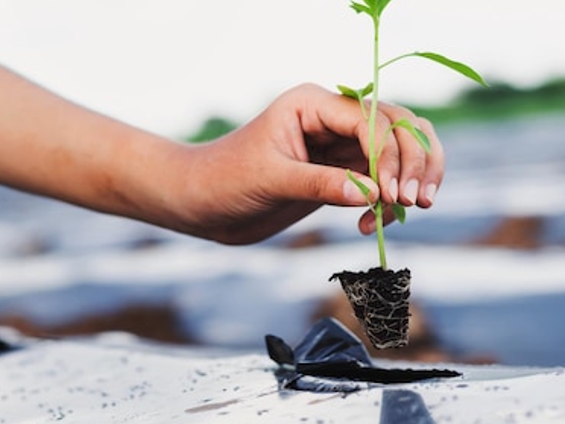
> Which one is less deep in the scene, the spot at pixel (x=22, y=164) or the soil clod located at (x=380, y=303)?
soil clod located at (x=380, y=303)
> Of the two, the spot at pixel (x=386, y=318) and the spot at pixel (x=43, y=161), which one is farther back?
spot at pixel (x=43, y=161)
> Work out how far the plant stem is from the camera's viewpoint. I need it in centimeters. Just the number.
88.8
